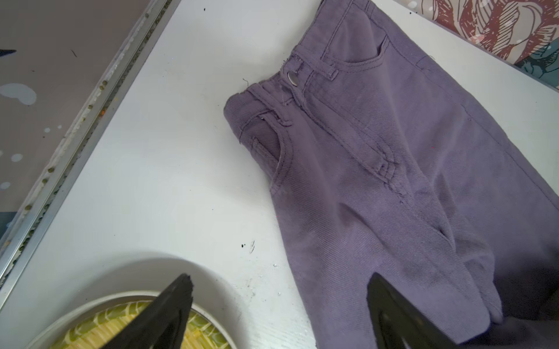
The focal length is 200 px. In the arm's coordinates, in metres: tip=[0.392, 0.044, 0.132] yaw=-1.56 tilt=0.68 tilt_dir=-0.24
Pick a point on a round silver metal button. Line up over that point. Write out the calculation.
Round silver metal button: pixel (292, 75)
Going straight down, the gripper lands at: (257, 242)
Offset right in the picture ≈ 0.033 m
Offset up in the picture ≈ 0.169 m
Picture right, in the arm's axes = (cos(yaw), sin(yaw)) = (cos(-1.56), sin(-1.56)) = (0.011, -1.000)
Picture up, in the arm's axes = (-sin(yaw), cos(yaw)) = (1.000, 0.011)
Move = offset right × picture right + offset up × picture up = 0.033 × (0.011, -1.000) + 0.169 × (1.000, 0.011) = (0.169, -0.031) m
Target = tip + move = (0.392, 0.044) + (0.169, -0.031) = (0.561, 0.013) m
Length of the move = √(0.169² + (-0.031)²) = 0.172 m
Lined up before moving (within 0.02 m)? 0.172 ≥ 0.02, so no
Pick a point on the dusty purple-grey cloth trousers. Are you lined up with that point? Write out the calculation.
Dusty purple-grey cloth trousers: pixel (408, 194)
Going straight down, the gripper lands at: (257, 242)
Offset right in the picture ≈ 0.152 m
Offset up in the picture ≈ 0.046 m
Picture right, in the arm's axes = (cos(yaw), sin(yaw)) = (cos(-1.56), sin(-1.56)) = (0.011, -1.000)
Picture up, in the arm's axes = (-sin(yaw), cos(yaw)) = (1.000, 0.011)
Move = offset right × picture right + offset up × picture up = 0.152 × (0.011, -1.000) + 0.046 × (1.000, 0.011) = (0.048, -0.151) m
Target = tip + move = (0.392, 0.044) + (0.048, -0.151) = (0.440, -0.107) m
Length of the move = √(0.048² + (-0.151)²) = 0.158 m
Lined up (within 0.02 m)? 0.158 ≥ 0.02, so no
